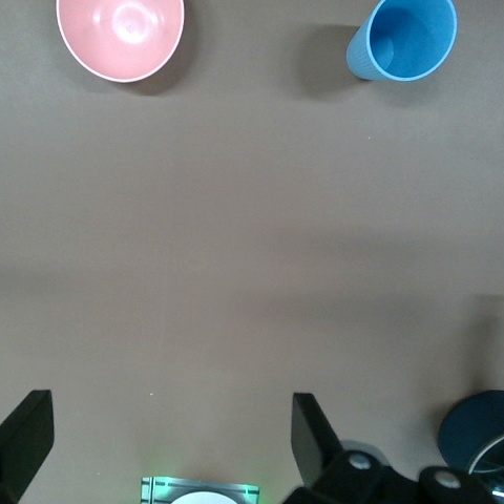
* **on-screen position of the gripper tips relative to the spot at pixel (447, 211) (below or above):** Below
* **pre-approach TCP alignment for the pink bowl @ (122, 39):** Left by 8.0 cm, then up by 27.1 cm
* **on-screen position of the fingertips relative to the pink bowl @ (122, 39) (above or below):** Below
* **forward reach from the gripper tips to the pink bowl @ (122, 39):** 33.8 cm
